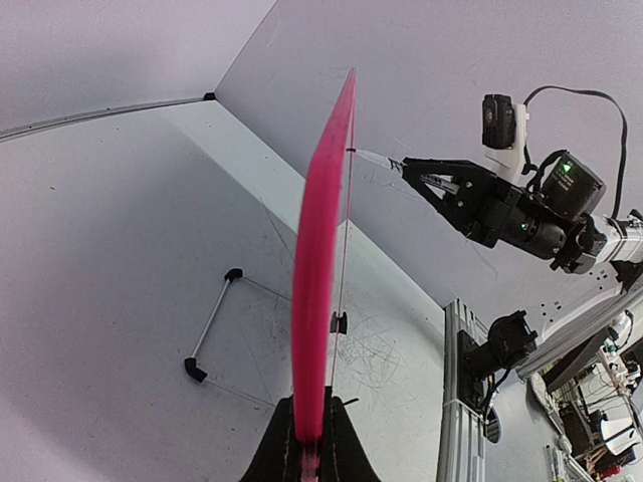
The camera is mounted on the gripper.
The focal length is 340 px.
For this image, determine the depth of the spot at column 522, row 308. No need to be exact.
Looking through the camera, the spot at column 522, row 308 is about 0.70 m away.

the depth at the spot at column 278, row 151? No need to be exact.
Measured from the camera, the spot at column 278, row 151 is 0.74 m away.

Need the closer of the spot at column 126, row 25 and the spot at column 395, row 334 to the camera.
The nearer to the camera, of the spot at column 126, row 25 and the spot at column 395, row 334, is the spot at column 126, row 25.

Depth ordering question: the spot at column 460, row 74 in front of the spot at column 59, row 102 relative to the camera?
nope

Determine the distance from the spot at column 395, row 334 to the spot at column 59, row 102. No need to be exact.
The distance from the spot at column 395, row 334 to the spot at column 59, row 102 is 0.63 m.

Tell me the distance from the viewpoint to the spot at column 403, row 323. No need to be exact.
The camera sees the spot at column 403, row 323 at a depth of 0.58 m.

